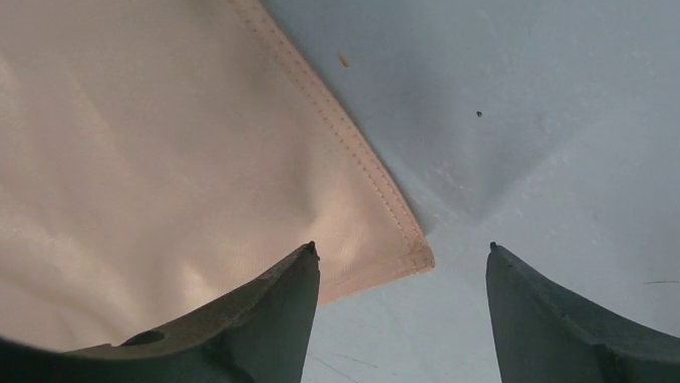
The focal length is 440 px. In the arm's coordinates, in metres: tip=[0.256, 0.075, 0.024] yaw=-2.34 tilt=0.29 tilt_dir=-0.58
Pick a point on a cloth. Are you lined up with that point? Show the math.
Cloth: pixel (175, 159)
Going straight down, the gripper lands at: (404, 227)
Error right in the image ≈ -0.079 m
Error up in the image ≈ 0.027 m
Image right, in the arm's axes = (cos(yaw), sin(yaw)) = (cos(-2.34), sin(-2.34)) = (-0.696, -0.718)
Image up, in the arm's axes = (-sin(yaw), cos(yaw)) = (0.718, -0.696)
Move = error right × image right + error up × image up = -0.079 × (-0.696, -0.718) + 0.027 × (0.718, -0.696) = (0.074, 0.038) m
Target = tip + move = (0.256, 0.075) + (0.074, 0.038) = (0.330, 0.113) m
Distance to move = √(0.074² + 0.038²) = 0.083 m
Lined up (within 0.02 m)? 0.083 ≥ 0.02, so no
